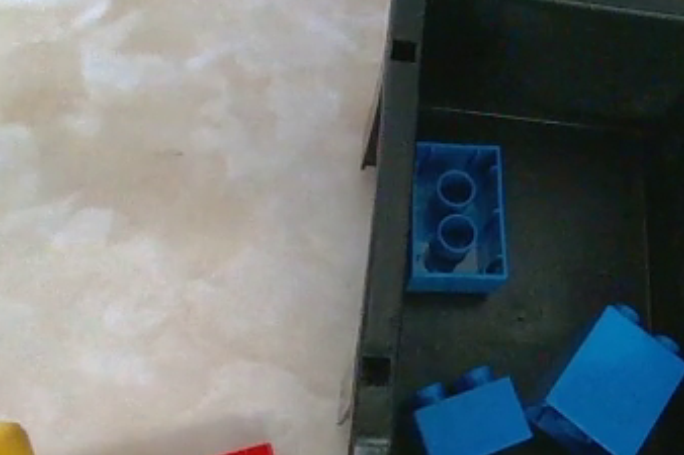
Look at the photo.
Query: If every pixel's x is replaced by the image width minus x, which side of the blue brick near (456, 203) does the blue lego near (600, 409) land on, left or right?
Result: left
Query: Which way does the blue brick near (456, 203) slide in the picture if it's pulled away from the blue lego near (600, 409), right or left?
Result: left
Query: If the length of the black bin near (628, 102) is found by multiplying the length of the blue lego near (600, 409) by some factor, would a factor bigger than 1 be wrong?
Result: no
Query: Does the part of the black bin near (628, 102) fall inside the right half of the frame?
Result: yes
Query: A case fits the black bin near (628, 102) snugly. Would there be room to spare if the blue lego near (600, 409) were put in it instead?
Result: yes
